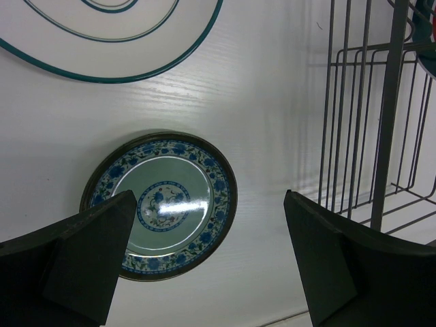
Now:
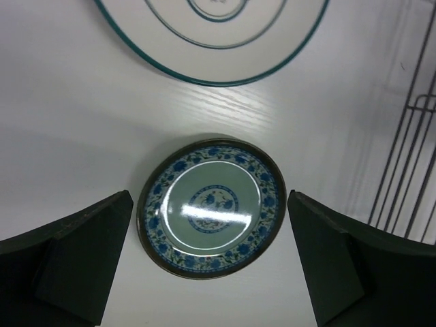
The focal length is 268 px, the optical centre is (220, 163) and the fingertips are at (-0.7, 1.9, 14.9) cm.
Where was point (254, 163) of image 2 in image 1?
[194, 151]
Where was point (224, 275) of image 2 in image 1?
[192, 268]
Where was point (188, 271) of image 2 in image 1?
[153, 274]
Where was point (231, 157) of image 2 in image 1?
[169, 150]
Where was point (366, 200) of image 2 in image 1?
[315, 161]
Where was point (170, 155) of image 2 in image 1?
[101, 163]
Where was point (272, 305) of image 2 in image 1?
[248, 282]
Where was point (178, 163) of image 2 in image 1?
[113, 169]
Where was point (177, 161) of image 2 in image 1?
[111, 167]
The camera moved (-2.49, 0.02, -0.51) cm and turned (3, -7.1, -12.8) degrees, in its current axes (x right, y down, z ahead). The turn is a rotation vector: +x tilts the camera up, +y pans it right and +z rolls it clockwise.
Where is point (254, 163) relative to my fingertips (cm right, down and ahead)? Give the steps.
Match in image 1: (194, 151)
Lens distortion: small
Without the rotation = (194, 151) rotated by (-3, 7.1, 12.8) degrees = (229, 163)
Parallax in x = 229 - 254 = -25 px
Pixels from centre = 229 - 220 = 9 px
Depth = (focal length * move right - pixels from centre * move ahead) / parallax = (268 * (-2.49) - 9 * (-0.51)) / (-25) = (-667.32 - (-4.59)) / (-25) = -662.73 / (-25) = 26.5 cm
Right of the camera = (x - centre x) * depth / focal length = (254 - 220) * 26.5 / 268 = 3.4 cm
Down from the camera = (y - centre y) * depth / focal length = (163 - 163) * 26.5 / 268 = 0.0 cm
Offset = (right, down, depth) - fingertips = (3.4, 0.0, 26.5) - (-0.7, 1.9, 14.9) = (4.1, -1.9, 11.6) cm
Is that point where the fingertips would close? no
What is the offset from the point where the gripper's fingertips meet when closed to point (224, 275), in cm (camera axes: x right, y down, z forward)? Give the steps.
Match in image 1: (192, 268)
Lens distortion: small
Without the rotation = (192, 268) rotated by (-3, 7.1, 12.8) degrees = (200, 278)
Parallax in x = 200 - 224 = -24 px
Pixels from centre = 200 - 220 = -20 px
Depth = (focal length * move right - pixels from centre * move ahead) / parallax = (268 * (-2.49) - (-20) * (-0.51)) / (-24) = (-667.32 - 10.2) / (-24) = -677.52 / (-24) = 28.2 cm
Right of the camera = (x - centre x) * depth / focal length = (224 - 220) * 28.2 / 268 = 0.4 cm
Down from the camera = (y - centre y) * depth / focal length = (275 - 163) * 28.2 / 268 = 11.8 cm
Offset = (right, down, depth) - fingertips = (0.4, 11.8, 28.2) - (-0.7, 1.9, 14.9) = (1.1, 9.9, 13.3) cm
Is that point where the fingertips would close? no
